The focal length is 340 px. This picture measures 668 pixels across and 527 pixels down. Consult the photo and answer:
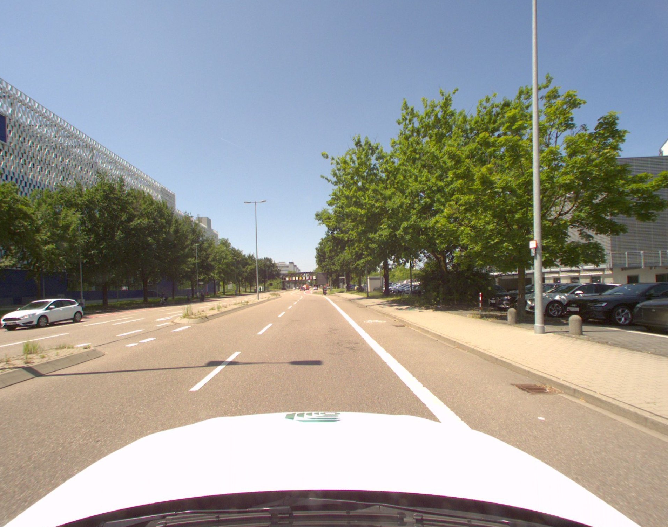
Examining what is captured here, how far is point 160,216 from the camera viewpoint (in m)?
48.1

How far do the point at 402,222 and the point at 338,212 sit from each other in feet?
12.4

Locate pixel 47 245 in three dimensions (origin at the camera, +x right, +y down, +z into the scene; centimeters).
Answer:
(-2570, -157, 2863)

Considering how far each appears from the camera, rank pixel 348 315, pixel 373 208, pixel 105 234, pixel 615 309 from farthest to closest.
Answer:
pixel 105 234
pixel 373 208
pixel 348 315
pixel 615 309

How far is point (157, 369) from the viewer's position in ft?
19.7

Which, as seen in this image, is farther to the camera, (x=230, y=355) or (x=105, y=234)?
(x=105, y=234)

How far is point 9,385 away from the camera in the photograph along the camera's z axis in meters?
4.87

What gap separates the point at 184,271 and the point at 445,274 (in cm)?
4935

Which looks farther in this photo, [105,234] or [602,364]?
[105,234]

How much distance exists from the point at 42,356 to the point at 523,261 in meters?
13.1

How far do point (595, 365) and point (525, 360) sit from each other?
989mm

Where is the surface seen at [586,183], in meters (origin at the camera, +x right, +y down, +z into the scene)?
(6.99, -2.17, 10.23)

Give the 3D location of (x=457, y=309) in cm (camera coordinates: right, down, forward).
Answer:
(638, 239, 1832)

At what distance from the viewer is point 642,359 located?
603 centimetres

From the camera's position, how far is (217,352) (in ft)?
25.1

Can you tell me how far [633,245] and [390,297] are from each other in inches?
817

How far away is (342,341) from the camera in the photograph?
9.17 metres

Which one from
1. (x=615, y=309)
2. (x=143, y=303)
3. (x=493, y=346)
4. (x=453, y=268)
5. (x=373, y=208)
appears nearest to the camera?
(x=493, y=346)

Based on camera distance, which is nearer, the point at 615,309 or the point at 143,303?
the point at 615,309

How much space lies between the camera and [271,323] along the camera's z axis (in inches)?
550

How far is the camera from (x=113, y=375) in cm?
559

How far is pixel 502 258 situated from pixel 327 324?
6.54 meters

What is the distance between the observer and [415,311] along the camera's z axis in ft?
57.2
